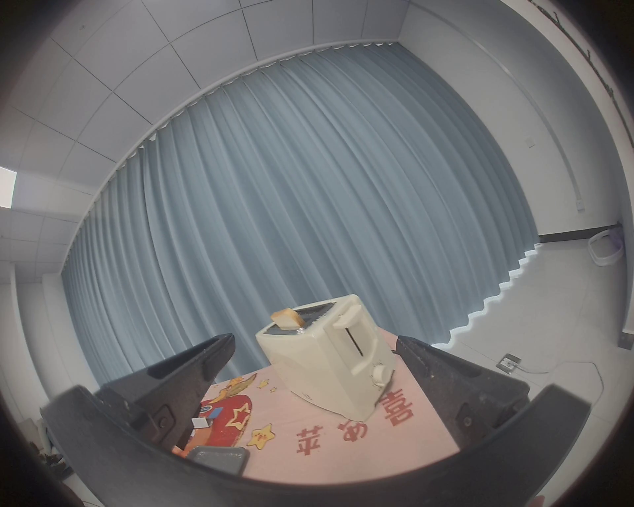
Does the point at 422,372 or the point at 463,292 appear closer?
the point at 422,372

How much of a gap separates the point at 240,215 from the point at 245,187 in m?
0.18

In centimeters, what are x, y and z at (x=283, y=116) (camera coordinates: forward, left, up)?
(106.2, 24.8, 103.0)

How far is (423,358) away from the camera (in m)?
0.07

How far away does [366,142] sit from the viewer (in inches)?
41.24

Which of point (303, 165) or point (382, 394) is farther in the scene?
point (303, 165)

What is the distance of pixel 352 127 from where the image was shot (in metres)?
1.05

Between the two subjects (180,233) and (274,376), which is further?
(180,233)

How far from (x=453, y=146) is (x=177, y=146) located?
2326 millimetres

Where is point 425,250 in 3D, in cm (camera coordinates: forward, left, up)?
(101.1, -71.1, 1.7)

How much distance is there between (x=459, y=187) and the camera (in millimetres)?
1022

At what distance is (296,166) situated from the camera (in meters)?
1.04

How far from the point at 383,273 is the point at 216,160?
1408mm

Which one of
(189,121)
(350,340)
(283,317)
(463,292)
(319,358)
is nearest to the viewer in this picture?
(319,358)

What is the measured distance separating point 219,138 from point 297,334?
146.0 cm

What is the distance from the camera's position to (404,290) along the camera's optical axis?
39.67 inches

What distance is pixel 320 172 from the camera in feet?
3.41

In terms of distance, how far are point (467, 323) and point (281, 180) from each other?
1674 millimetres

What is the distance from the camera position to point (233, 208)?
1047 mm

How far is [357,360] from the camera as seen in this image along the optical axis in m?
0.21

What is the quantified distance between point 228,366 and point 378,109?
2234 millimetres

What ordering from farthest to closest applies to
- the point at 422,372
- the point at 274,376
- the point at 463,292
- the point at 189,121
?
the point at 189,121
the point at 463,292
the point at 274,376
the point at 422,372

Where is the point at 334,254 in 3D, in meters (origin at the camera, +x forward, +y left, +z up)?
(1.032, -0.111, -0.010)
